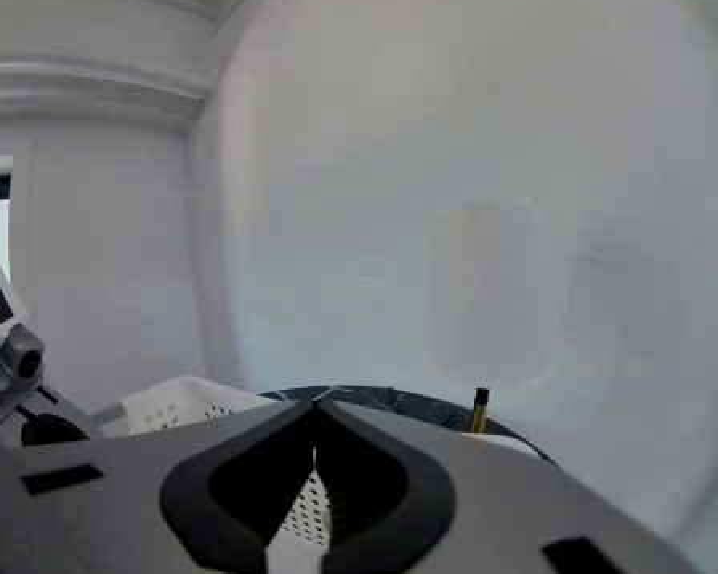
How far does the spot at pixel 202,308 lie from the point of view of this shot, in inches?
approximately 49.3 in
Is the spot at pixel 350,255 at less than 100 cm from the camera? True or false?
true
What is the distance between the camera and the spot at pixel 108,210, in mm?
approximately 871 mm
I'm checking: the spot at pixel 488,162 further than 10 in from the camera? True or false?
true
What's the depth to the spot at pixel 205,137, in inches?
approximately 39.2 in
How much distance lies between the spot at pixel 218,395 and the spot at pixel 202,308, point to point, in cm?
approximately 129.6 cm
